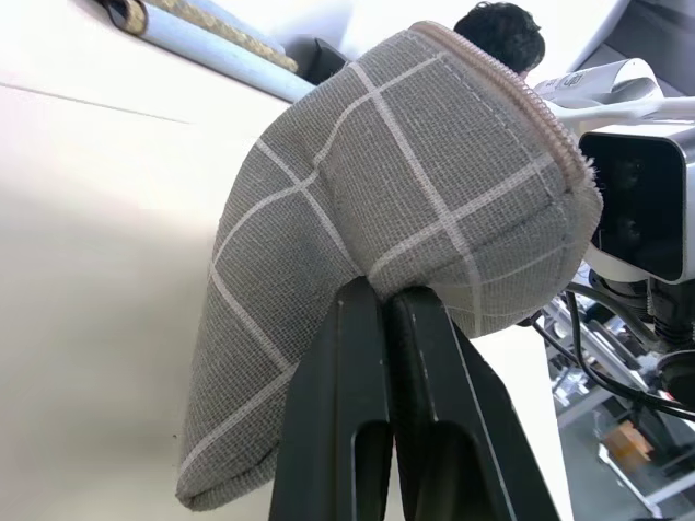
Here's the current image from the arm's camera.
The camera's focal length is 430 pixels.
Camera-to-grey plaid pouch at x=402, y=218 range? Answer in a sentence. The camera sees the grey plaid pouch at x=402, y=218 at a depth of 3.5 inches.
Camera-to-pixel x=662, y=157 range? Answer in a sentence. The camera sees pixel x=662, y=157 at a depth of 5.1 inches.
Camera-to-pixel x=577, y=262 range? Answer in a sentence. The camera sees pixel x=577, y=262 at a depth of 4.0 inches.
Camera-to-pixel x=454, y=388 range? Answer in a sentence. The camera sees pixel x=454, y=388 at a depth of 2.4 inches.
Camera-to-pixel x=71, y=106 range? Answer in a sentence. The camera sees pixel x=71, y=106 at a depth of 11.6 inches.
